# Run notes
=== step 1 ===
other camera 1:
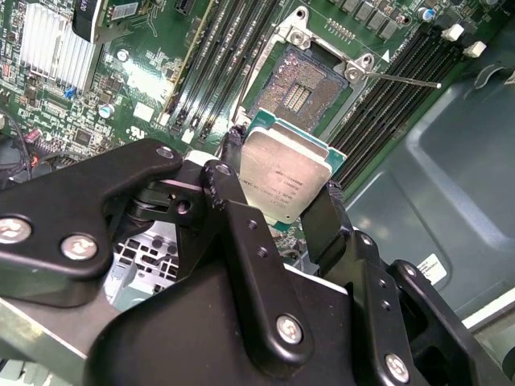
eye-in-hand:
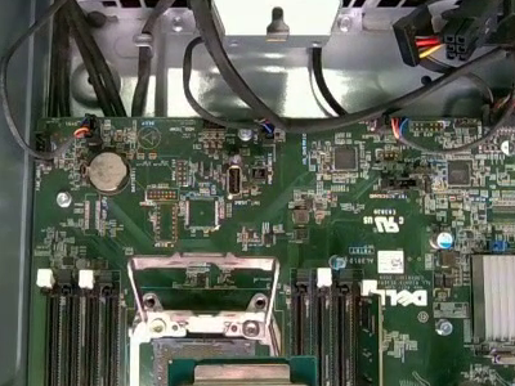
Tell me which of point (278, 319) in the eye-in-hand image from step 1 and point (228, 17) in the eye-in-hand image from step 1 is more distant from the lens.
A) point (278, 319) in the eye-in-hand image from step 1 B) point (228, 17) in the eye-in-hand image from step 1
A)
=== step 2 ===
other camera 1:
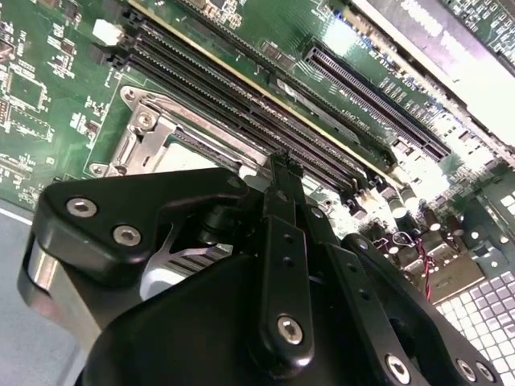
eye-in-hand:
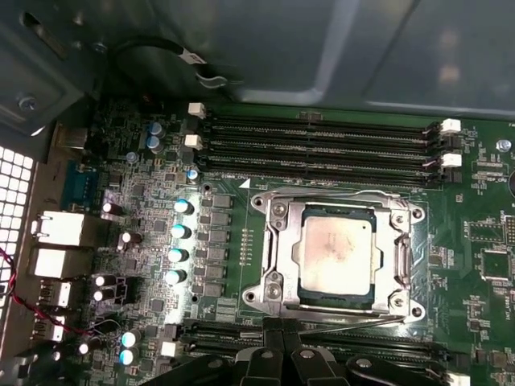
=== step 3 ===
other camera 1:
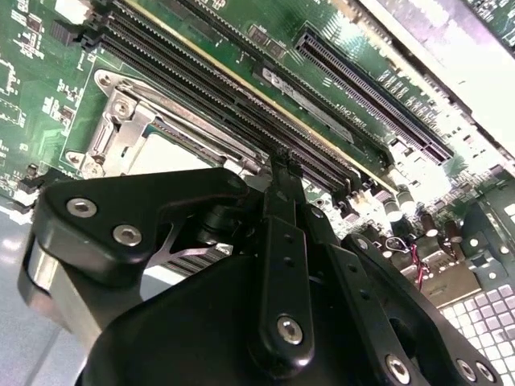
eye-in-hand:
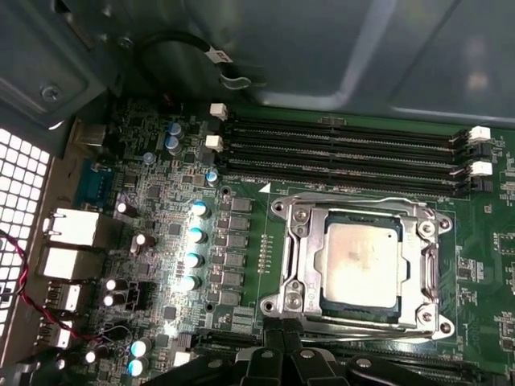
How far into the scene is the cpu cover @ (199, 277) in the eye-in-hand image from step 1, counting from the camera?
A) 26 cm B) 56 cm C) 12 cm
A)
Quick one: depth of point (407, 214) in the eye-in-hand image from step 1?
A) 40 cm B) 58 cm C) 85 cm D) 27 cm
D)
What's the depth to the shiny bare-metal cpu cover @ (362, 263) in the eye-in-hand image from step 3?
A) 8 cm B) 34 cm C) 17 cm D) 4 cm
C)
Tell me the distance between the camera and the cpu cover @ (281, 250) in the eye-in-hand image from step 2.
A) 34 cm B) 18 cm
B)
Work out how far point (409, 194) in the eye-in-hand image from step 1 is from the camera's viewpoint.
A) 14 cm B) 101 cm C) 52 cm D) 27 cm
D)
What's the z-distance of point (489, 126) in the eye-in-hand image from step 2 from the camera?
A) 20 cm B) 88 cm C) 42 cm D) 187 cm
A)
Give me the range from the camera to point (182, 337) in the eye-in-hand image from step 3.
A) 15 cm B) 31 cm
A)
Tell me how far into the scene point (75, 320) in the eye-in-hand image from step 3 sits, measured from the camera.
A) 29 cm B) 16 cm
B)
